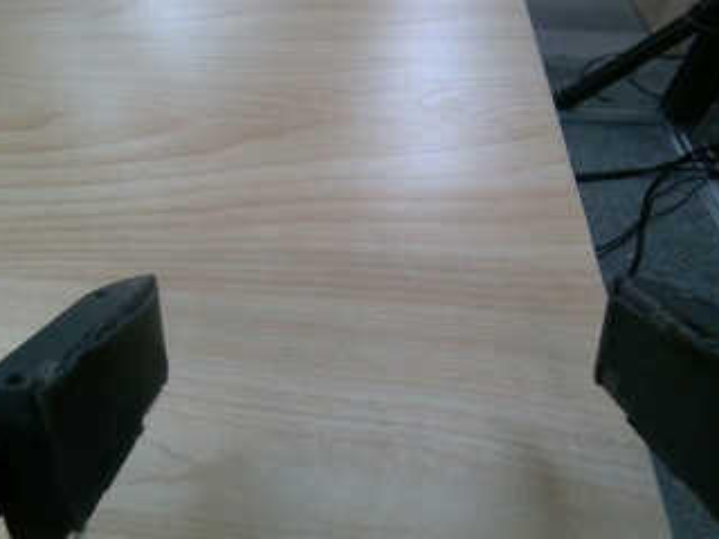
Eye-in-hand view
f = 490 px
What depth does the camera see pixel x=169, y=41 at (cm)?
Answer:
23.8 cm
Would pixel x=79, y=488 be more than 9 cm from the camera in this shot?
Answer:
nope
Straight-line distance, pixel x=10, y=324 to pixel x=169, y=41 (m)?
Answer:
0.164 m
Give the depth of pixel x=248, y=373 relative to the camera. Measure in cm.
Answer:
12.9 cm
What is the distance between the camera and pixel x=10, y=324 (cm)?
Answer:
13.7 cm
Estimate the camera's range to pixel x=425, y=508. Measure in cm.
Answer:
11.0 cm
